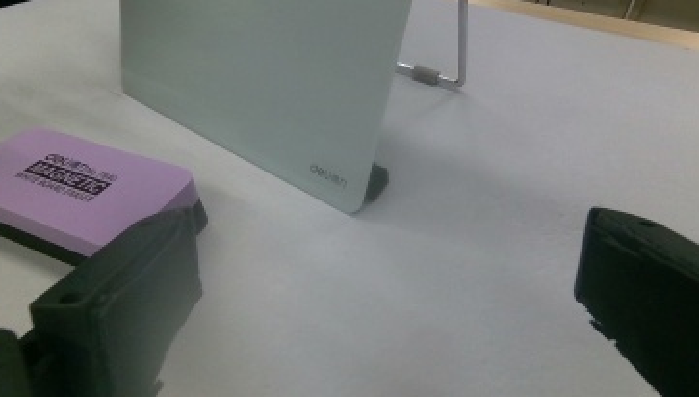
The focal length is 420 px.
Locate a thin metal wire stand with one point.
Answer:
[463,45]

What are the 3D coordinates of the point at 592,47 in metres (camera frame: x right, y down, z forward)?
(0.199, -0.124, 0.341)

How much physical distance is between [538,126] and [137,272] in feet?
0.83

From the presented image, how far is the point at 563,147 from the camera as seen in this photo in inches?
9.53

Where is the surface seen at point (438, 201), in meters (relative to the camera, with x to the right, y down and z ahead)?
(0.044, 0.001, 0.209)

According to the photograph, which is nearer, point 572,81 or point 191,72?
point 191,72

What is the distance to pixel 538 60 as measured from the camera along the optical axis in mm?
325

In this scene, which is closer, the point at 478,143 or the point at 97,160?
the point at 97,160

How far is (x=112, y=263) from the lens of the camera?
6.4 cm

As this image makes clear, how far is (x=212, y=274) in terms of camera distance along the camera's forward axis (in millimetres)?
177

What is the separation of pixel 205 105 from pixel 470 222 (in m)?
0.16

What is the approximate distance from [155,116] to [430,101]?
0.18 m

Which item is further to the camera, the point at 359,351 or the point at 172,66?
the point at 172,66

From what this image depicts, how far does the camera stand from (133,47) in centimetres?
27.5

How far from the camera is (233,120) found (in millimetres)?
234

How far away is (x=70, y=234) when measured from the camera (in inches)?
6.26

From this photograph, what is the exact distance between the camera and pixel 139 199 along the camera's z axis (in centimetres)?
17.1
